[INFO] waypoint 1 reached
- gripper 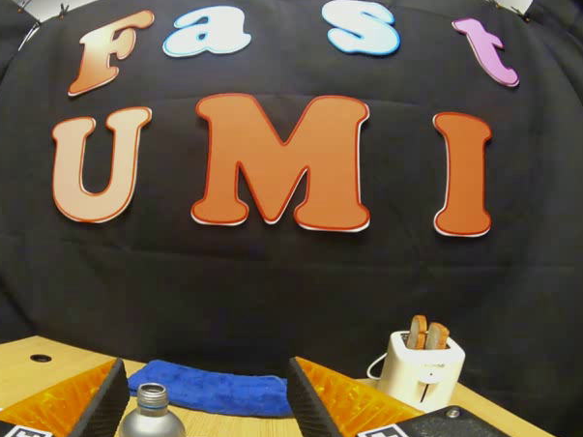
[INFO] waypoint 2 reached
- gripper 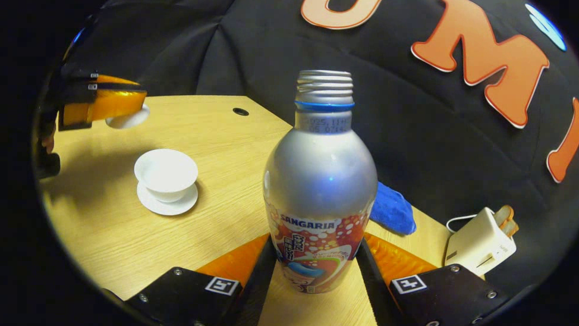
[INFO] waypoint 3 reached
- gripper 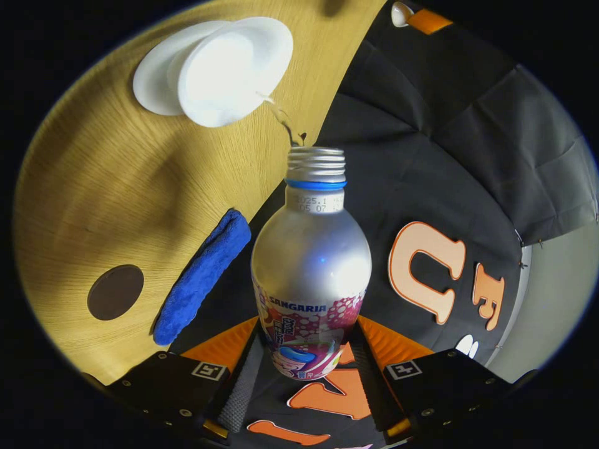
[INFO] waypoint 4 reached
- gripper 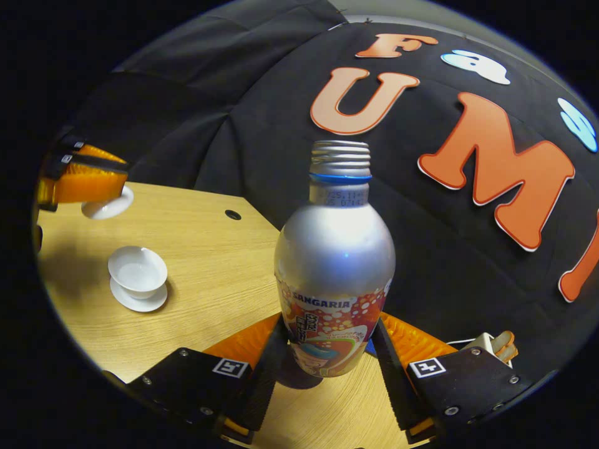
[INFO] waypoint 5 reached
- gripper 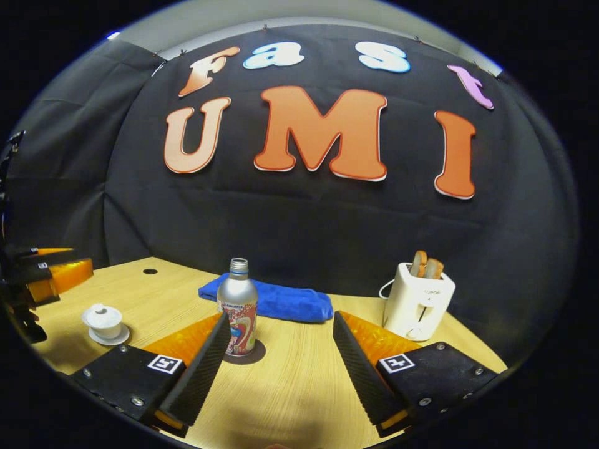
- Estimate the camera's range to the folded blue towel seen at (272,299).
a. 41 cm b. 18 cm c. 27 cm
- a. 41 cm
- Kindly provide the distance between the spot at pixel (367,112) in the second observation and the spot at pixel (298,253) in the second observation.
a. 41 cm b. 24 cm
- a. 41 cm
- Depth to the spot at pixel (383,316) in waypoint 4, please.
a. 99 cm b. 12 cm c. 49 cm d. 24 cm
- b. 12 cm
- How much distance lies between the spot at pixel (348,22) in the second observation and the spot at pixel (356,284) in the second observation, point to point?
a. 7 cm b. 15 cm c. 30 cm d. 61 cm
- d. 61 cm
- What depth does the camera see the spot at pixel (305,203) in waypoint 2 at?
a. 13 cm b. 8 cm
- b. 8 cm
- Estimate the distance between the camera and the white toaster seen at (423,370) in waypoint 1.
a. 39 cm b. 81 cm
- a. 39 cm
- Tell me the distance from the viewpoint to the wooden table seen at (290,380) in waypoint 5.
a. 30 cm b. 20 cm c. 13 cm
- b. 20 cm
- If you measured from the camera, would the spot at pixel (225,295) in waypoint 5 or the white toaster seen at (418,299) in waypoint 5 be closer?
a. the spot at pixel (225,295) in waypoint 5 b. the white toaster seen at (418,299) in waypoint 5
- a. the spot at pixel (225,295) in waypoint 5
